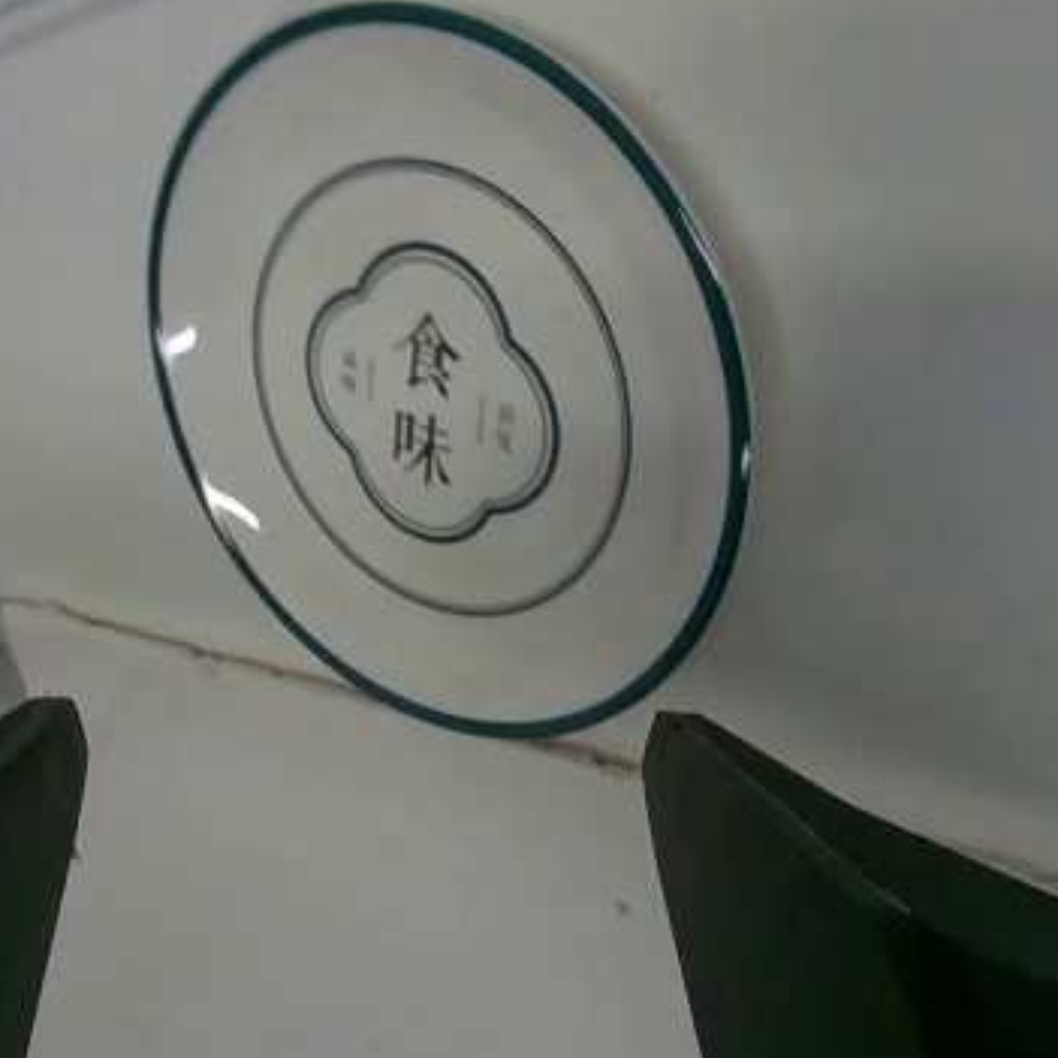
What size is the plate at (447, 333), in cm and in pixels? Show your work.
True size ≈ 18.4 cm
Edge pixels: (280, 29), (620, 708)
Size in pixels = sqrt((620 - 280)^2 + (708 - 29)^2) = 759 px
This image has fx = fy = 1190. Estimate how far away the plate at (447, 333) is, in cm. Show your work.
Distance from the camera = focal length * true size / size in pixels = 1190 * 18.4 / 759 = 28.8 cm
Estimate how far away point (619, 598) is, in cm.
28.2
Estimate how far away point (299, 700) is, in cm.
37.8
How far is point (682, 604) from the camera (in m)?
0.271
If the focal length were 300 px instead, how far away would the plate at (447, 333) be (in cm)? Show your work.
Distance from the camera = focal length * true size / size in pixels = 300 * 18.4 / 759 = 7.3 cm
